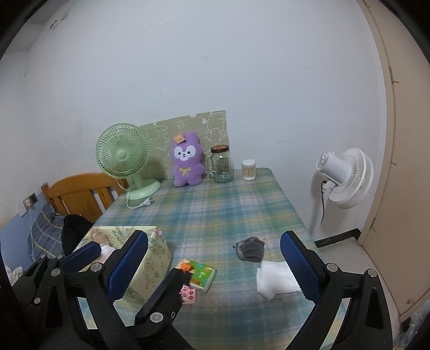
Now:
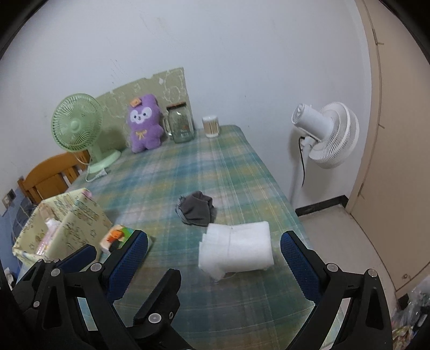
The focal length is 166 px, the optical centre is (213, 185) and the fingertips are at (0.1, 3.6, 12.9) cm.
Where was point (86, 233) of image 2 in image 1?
[157, 265]
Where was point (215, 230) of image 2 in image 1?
[268, 265]
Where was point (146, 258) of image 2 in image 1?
[210, 285]
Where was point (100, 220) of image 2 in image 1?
[166, 253]
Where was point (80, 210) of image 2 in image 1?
[154, 246]
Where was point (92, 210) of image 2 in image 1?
[161, 246]
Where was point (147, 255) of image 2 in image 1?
[212, 283]
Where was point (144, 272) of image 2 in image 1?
[210, 296]
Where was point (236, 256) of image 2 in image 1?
[283, 283]
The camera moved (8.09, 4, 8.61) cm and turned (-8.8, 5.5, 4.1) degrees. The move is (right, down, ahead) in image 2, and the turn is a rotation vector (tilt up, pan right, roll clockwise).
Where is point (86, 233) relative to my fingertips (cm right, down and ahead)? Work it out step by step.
Match in image 1: (157, 265)
Lens distortion: too large to triangulate
Depth ≈ 20.0 cm
Right of the camera ≈ -20.5 cm
Down from the camera ≈ 7.7 cm
From the fingertips = (right, down, depth) - fingertips = (-20.5, 7.7, 20.0) - (0.1, 3.6, 12.9) = (-20.6, 4.1, 7.1) cm
Between the fingers? no
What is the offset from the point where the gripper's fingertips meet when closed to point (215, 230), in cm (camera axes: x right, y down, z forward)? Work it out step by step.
Match in image 1: (268, 265)
Lens distortion: too large to triangulate
Depth ≈ 21.2 cm
Right of the camera = (x - centre x) * depth / focal length = (215 - 213) * 21.2 / 166 = 0.3 cm
Down from the camera = (y - centre y) * depth / focal length = (230 - 185) * 21.2 / 166 = 5.7 cm
From the fingertips = (right, down, depth) - fingertips = (0.3, 5.7, 21.2) - (0.1, 3.6, 12.9) = (0.2, 2.1, 8.3) cm
Between the fingers? no
